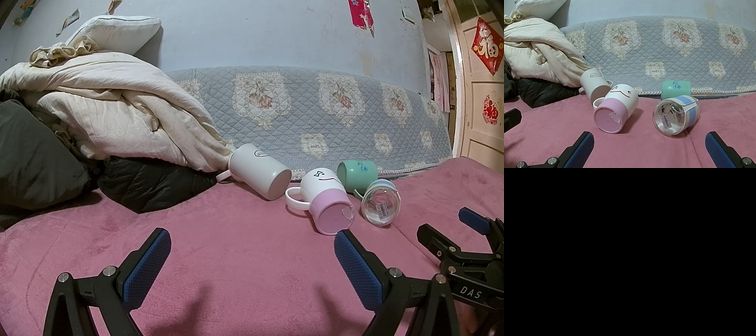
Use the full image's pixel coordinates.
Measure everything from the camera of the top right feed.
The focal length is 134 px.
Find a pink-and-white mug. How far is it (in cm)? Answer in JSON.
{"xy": [615, 111], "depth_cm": 23.4}
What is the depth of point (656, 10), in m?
0.63
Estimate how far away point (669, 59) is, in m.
0.58
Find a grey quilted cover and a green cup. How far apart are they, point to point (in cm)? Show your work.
Grey quilted cover: at (672, 51), depth: about 57.7 cm
Green cup: at (675, 88), depth: about 39.2 cm
Gap across the image: about 17.5 cm
Depth gap = 57.7 - 39.2 = 18.5 cm
Total distance = sqrt(gap across the image^2 + depth gap^2) = sqrt(17.5^2 + 18.5^2) = 25.5 cm
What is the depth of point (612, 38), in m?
0.59
